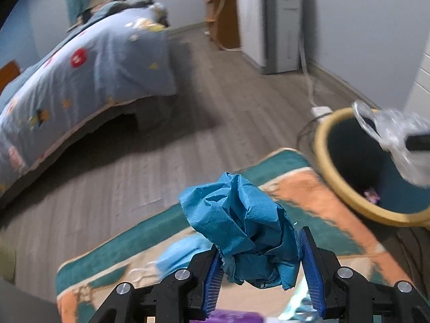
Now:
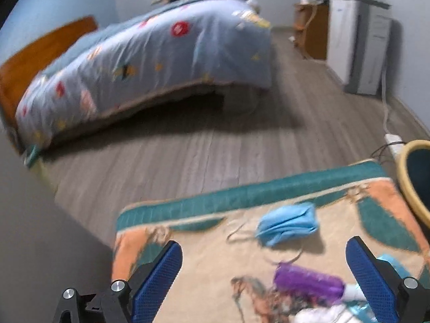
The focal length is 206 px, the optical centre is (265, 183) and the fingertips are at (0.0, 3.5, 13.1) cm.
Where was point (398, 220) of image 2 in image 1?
[325, 219]
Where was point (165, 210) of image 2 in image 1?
[81, 267]
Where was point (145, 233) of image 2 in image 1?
[73, 295]
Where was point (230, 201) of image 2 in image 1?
[129, 245]
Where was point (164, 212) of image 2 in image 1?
[81, 270]
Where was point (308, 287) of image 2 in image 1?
out of view
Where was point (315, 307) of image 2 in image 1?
out of view
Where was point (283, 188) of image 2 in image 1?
[177, 217]
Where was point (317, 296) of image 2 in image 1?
out of view
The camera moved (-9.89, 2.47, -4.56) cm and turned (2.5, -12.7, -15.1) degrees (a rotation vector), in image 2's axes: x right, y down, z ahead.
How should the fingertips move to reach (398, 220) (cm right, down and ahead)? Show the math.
Match in image 1: (325, 219)
Lens distortion: too large to triangulate
Depth by eye ≈ 28.2 cm
Right of the camera ≈ 21.8 cm
Down from the camera ≈ 6.0 cm
Offset = (right, down, depth) - fingertips = (21.8, 6.0, 28.2) - (0.0, 3.5, 13.1) = (21.8, 2.5, 15.1) cm
Between the fingers? no
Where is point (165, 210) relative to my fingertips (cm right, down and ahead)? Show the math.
Match in image 1: (81, 267)
Lens distortion: too large to triangulate
Depth by eye ≈ 30.9 cm
Right of the camera ≈ -16.5 cm
Down from the camera ≈ 4.4 cm
Offset = (right, down, depth) - fingertips = (-16.5, 4.4, 30.9) - (0.0, 3.5, 13.1) = (-16.5, 0.9, 17.8) cm
Between the fingers? no
